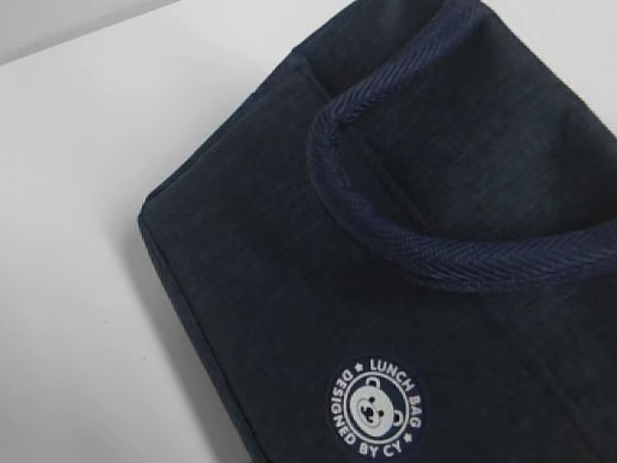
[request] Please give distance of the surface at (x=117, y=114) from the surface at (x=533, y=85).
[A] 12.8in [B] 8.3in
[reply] [B] 8.3in
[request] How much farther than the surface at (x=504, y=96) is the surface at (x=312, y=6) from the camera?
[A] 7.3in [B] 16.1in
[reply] [A] 7.3in
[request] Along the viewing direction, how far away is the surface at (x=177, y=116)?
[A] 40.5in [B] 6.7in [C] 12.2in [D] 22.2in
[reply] [C] 12.2in
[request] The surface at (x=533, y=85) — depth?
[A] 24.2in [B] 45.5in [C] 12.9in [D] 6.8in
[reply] [D] 6.8in
